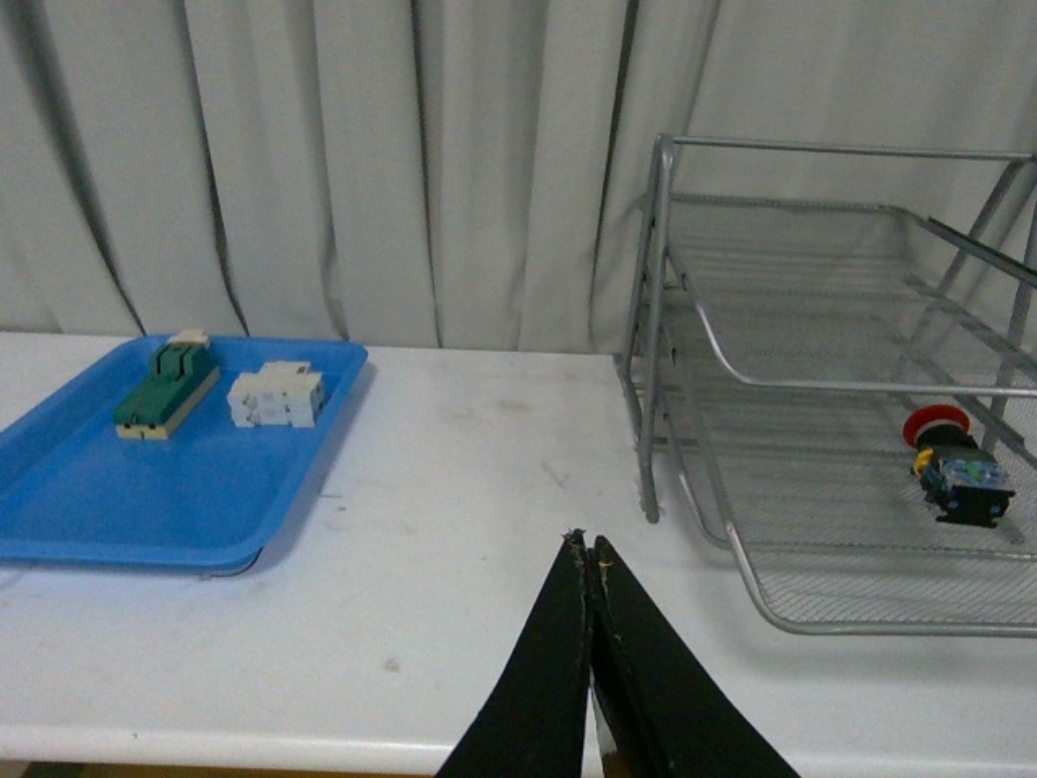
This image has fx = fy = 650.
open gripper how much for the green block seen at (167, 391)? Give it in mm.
about 57 millimetres

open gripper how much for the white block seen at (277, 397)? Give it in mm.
about 84 millimetres

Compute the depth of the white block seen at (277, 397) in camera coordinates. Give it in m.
about 0.586 metres

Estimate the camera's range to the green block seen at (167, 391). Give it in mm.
about 590 millimetres

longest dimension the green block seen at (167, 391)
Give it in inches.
about 4.8 inches

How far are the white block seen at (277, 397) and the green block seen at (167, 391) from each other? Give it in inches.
about 4.1 inches

